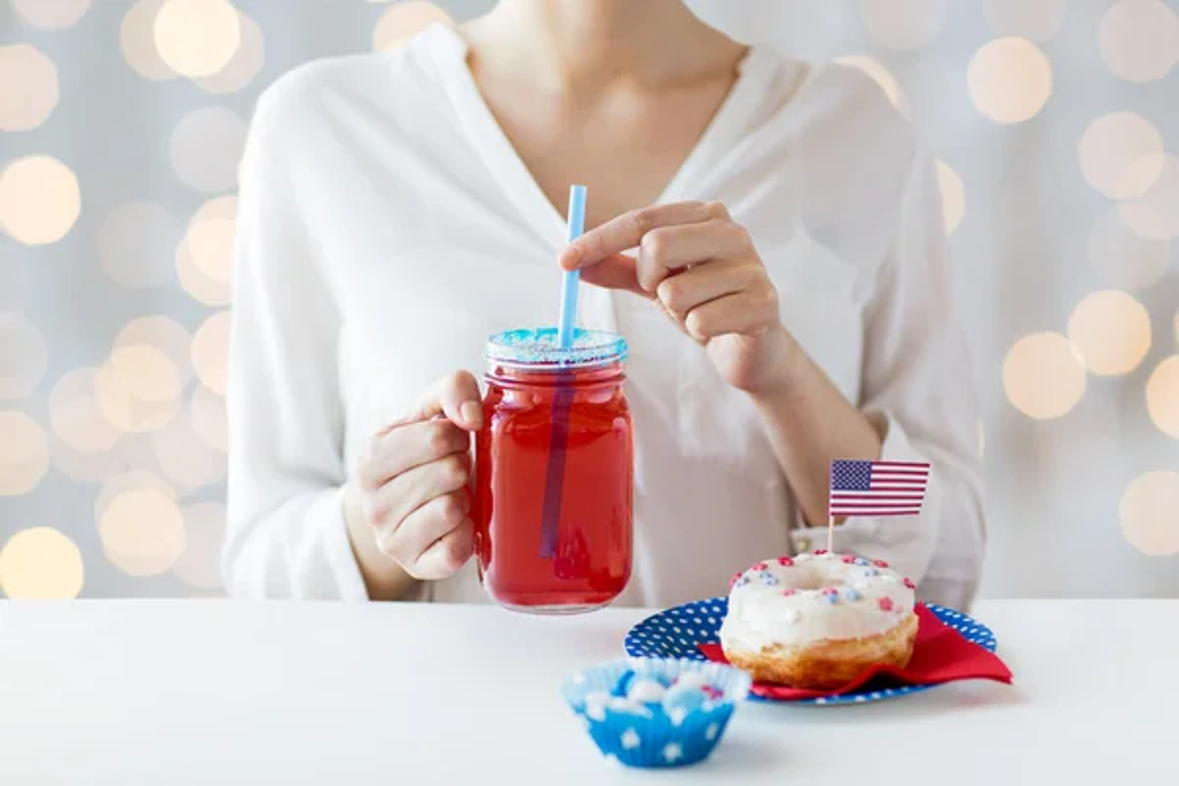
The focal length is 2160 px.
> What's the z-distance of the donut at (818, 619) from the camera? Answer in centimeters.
Looks like 97.2 centimeters.
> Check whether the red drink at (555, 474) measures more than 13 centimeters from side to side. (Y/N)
N
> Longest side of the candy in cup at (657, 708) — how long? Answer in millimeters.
That's around 71 millimeters.
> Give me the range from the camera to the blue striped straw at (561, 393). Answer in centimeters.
Somewhere near 102.2 centimeters.
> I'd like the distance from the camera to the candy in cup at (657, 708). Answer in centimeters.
Depth: 88.9 centimeters.
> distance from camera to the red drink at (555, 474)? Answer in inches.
Depth: 40.5 inches.
